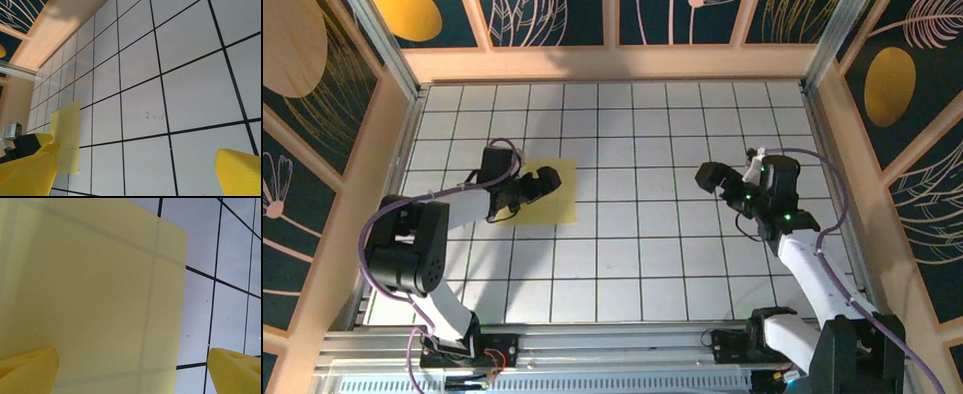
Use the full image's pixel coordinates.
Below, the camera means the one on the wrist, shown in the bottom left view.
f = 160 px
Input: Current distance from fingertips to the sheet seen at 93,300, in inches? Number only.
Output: 1.7
